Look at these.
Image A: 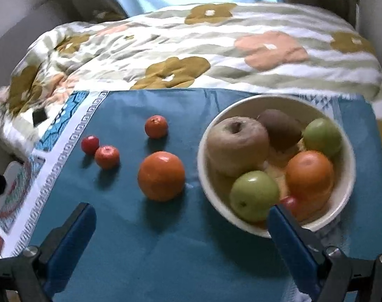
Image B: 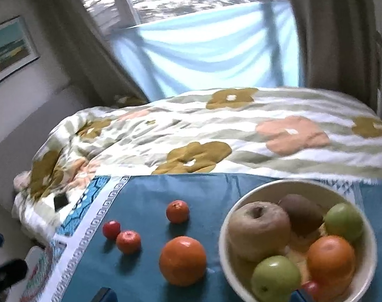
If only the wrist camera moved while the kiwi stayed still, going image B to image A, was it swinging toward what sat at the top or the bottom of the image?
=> The bottom.
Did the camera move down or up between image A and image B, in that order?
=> Up.
